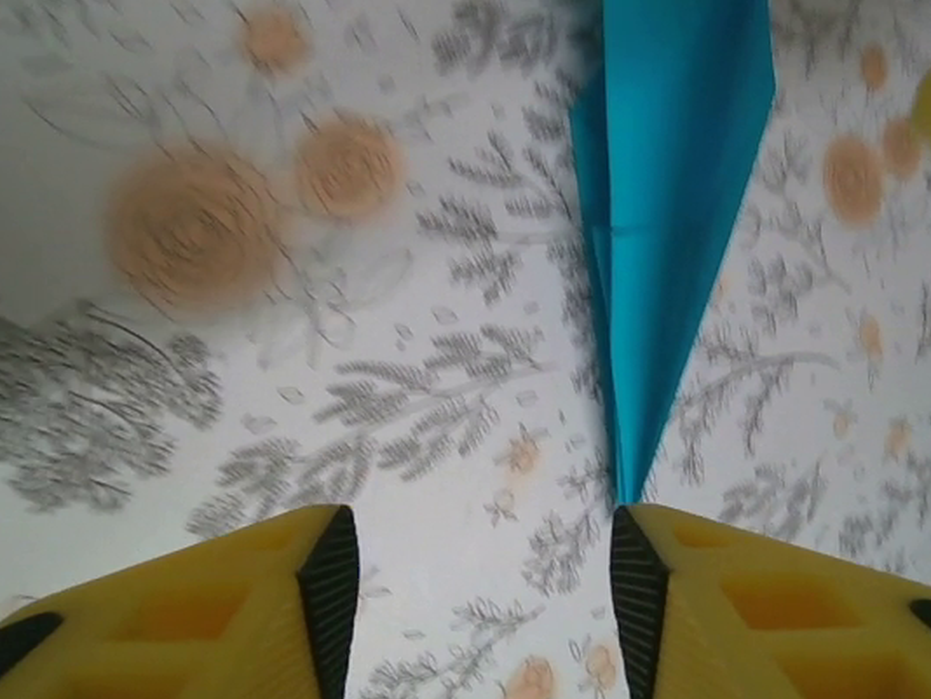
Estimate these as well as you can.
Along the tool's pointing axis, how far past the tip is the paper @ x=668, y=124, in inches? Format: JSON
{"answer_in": 5.9}

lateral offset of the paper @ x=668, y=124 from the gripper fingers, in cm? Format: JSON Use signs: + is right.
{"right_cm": 6.1}

